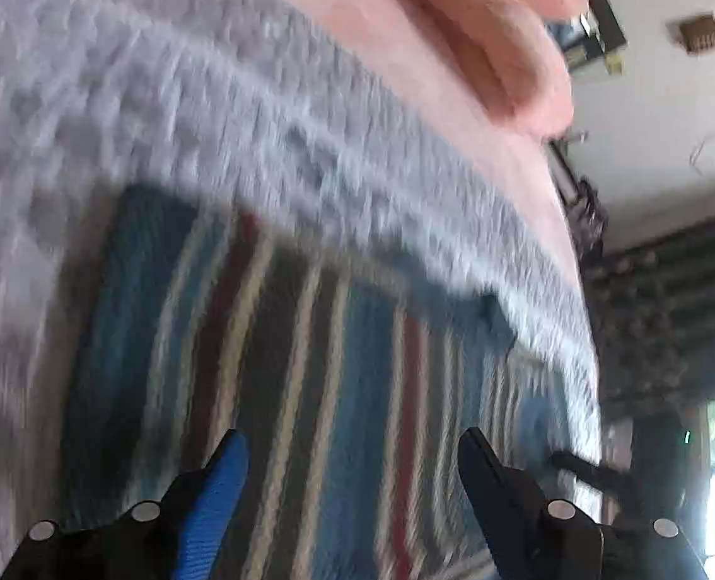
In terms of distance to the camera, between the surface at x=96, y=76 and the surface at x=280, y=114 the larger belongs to the surface at x=280, y=114.
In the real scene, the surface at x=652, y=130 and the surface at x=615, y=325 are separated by one hundred twenty-six centimetres, point to point.
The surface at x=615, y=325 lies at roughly two hundred eleven centimetres from the camera.
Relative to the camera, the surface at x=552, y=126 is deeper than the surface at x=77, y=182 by fifty-eight centimetres.
